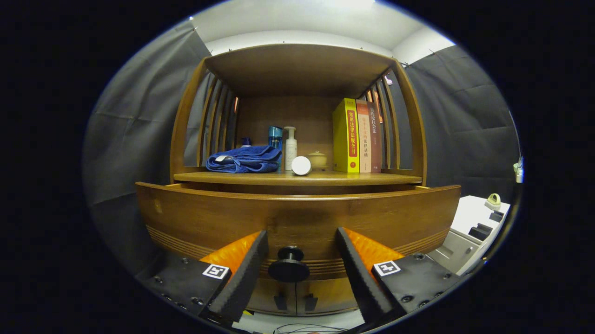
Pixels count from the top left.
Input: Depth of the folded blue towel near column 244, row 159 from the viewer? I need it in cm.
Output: 33.9
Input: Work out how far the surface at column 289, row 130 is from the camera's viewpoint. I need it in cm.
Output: 55.4
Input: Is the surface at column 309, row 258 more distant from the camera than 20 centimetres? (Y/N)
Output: N
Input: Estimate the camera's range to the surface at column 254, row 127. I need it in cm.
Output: 57.3
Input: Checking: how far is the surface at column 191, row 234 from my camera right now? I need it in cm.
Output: 15.3
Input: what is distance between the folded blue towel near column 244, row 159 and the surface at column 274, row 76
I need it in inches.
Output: 14.1
